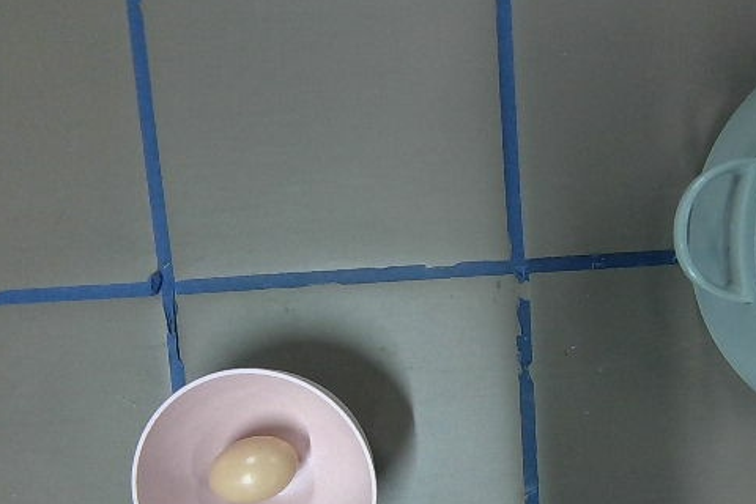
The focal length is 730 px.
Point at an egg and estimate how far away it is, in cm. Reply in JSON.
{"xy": [254, 468], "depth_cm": 47.0}
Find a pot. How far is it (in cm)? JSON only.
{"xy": [737, 315], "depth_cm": 39.8}
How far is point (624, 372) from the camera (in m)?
0.497
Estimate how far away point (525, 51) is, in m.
0.472
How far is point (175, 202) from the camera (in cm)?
48.9
